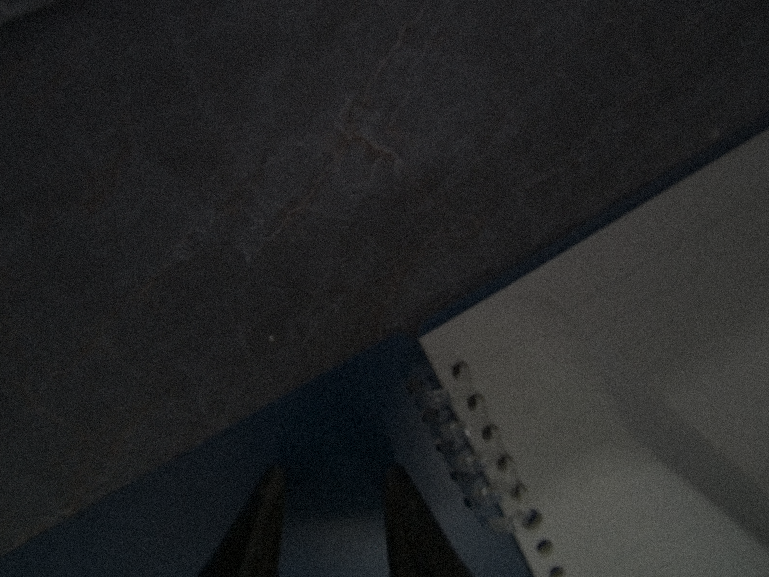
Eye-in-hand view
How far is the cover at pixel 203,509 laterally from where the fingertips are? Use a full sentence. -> The sideways correction needed to align the end effector with the cover at pixel 203,509 is 0.040 m to the left.
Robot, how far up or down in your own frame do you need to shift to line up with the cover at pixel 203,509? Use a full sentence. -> In the gripper's frame, the cover at pixel 203,509's up/down displacement from the approach line is 0.011 m down.
